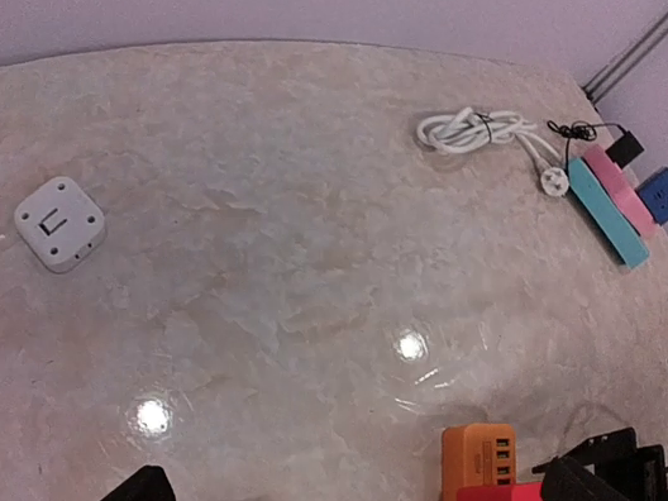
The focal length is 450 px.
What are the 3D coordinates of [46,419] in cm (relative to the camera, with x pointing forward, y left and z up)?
(23.6, 19.0, -10.7)

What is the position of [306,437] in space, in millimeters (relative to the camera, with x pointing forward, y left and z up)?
(289, 19, -128)

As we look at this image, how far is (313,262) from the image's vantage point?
1.159ft

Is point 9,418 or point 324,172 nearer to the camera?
point 9,418

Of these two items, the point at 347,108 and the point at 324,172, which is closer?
the point at 324,172

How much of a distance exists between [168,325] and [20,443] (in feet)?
0.444

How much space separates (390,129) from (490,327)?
0.223 m

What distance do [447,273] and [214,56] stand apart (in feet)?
1.041

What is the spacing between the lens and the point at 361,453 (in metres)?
0.295

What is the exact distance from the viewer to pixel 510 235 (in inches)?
17.38

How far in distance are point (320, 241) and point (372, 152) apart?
11.9 cm

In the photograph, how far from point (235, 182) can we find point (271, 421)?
192 mm

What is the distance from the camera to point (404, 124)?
464 millimetres

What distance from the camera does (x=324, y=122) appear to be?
42.6cm

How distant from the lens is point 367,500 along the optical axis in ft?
0.918

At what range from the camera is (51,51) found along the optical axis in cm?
35.8

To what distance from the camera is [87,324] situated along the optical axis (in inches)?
10.79

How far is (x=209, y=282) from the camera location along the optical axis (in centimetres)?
31.8

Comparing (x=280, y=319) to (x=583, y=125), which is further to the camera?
(x=583, y=125)

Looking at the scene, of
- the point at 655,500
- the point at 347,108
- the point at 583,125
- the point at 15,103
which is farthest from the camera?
the point at 583,125

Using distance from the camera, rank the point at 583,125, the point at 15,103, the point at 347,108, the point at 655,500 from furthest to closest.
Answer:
the point at 583,125 > the point at 347,108 > the point at 15,103 > the point at 655,500

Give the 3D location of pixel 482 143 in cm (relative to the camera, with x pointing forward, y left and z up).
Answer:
(46.8, -16.4, 12.0)

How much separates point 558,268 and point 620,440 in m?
0.225
